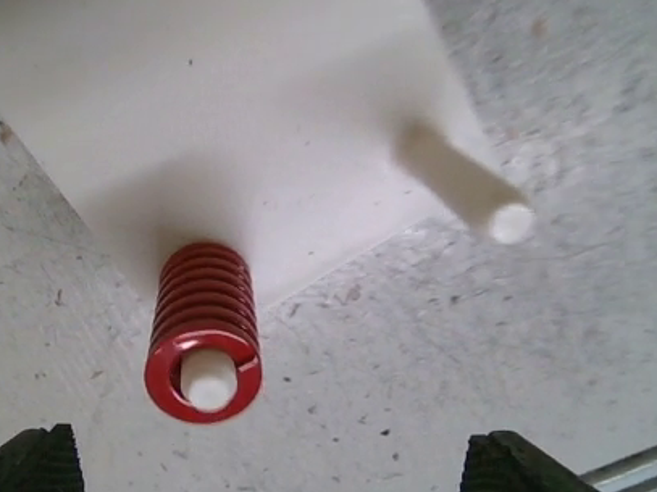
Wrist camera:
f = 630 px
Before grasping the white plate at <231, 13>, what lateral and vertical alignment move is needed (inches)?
0.5 inches left / 2.1 inches up.
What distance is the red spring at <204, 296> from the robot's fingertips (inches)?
3.0 inches.
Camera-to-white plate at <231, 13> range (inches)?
6.9 inches.
